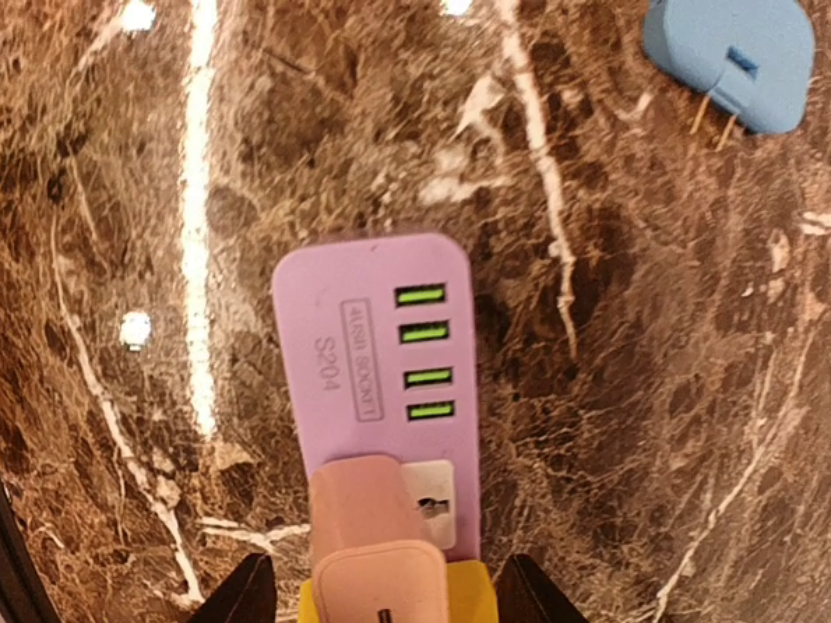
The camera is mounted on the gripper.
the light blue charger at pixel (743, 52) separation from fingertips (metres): 0.18
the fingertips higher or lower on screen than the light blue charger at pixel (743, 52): lower
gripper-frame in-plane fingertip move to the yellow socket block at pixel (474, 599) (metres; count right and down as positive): (0.02, 0.03)
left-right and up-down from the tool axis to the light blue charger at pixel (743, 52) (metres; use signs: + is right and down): (0.11, -0.12)
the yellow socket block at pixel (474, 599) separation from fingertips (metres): 0.04
